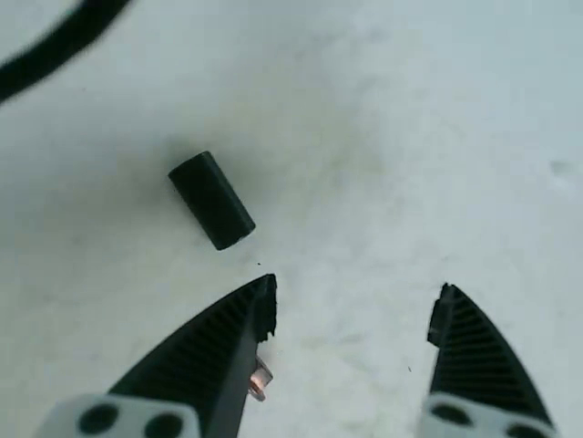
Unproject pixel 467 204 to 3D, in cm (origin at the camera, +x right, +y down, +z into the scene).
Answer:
(8.5, -0.7, 20.9)

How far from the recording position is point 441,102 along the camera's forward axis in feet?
0.67

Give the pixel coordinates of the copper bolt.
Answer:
[257, 378]

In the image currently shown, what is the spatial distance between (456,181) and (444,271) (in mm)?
46

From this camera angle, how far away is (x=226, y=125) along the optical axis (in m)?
0.17

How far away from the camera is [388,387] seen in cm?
19.0

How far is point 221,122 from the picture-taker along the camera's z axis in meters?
0.17

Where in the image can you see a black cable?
(55, 46)

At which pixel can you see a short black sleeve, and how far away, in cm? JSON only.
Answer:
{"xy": [211, 202], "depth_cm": 15.3}

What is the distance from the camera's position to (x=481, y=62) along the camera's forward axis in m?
0.21

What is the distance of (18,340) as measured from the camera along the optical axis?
0.14 metres

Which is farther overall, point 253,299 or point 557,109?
point 557,109

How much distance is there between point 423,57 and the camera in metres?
0.20

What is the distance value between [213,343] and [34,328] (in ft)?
0.27

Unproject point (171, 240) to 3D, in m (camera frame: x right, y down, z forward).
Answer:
(-0.049, 0.008, 0.158)

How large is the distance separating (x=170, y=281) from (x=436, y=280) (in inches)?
4.88

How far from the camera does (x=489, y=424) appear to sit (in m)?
0.07

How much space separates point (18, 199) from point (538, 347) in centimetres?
25.4

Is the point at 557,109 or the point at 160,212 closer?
the point at 160,212
